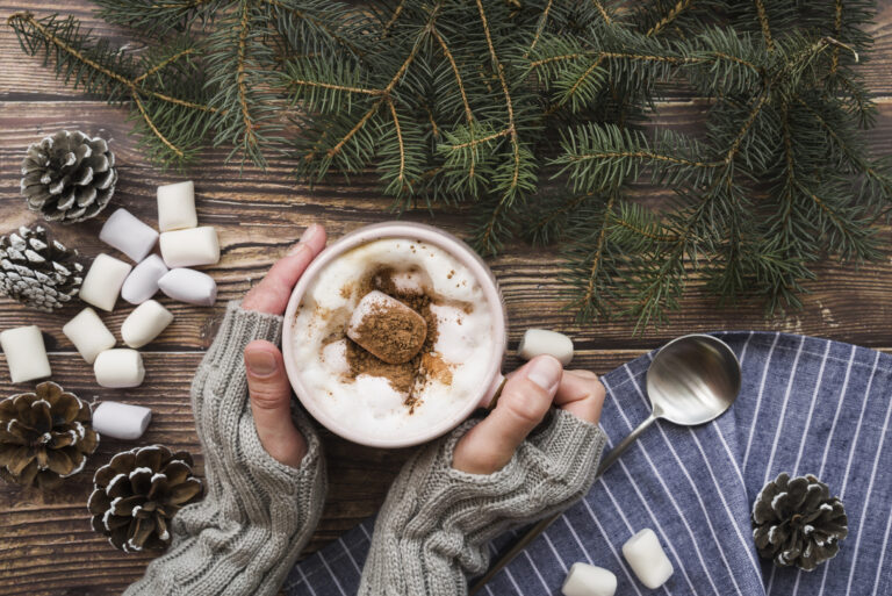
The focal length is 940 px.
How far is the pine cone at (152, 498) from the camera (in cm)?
52.6
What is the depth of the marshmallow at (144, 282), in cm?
54.0
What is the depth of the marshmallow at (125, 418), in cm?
53.9
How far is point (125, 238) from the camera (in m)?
0.530
